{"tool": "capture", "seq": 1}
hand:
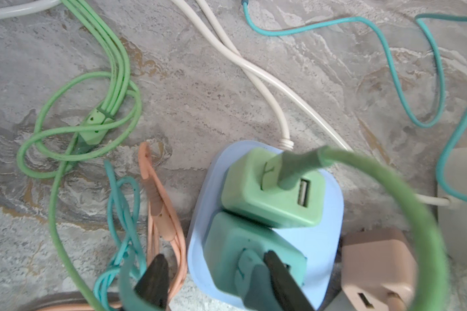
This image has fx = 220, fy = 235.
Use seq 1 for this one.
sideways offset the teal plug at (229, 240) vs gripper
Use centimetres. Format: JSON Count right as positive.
{"right_cm": 0.8}

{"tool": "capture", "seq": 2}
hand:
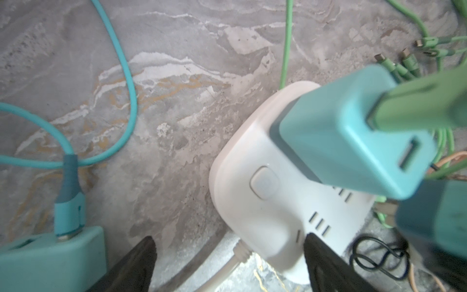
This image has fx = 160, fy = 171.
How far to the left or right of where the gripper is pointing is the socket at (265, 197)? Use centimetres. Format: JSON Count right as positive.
{"right_cm": 2.1}

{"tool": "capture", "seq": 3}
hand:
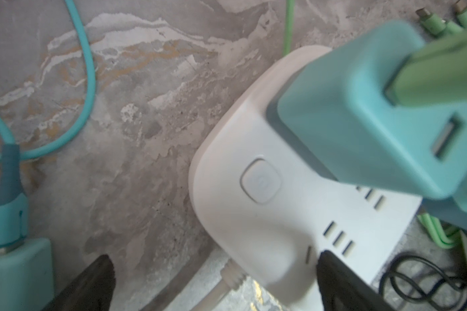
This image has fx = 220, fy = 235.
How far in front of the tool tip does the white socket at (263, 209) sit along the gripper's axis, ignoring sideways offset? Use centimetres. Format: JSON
{"answer_cm": 0.9}

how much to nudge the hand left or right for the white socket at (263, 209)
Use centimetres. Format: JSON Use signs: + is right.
{"right_cm": 2.1}

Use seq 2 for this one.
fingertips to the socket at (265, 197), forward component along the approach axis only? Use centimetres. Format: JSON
{"answer_cm": 0.9}

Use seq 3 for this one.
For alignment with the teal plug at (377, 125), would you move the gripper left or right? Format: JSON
{"answer": "right"}

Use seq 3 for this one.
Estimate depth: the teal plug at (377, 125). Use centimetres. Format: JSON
{"answer_cm": 5.1}

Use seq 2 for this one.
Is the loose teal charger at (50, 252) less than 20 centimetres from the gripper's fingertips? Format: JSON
{"answer": true}

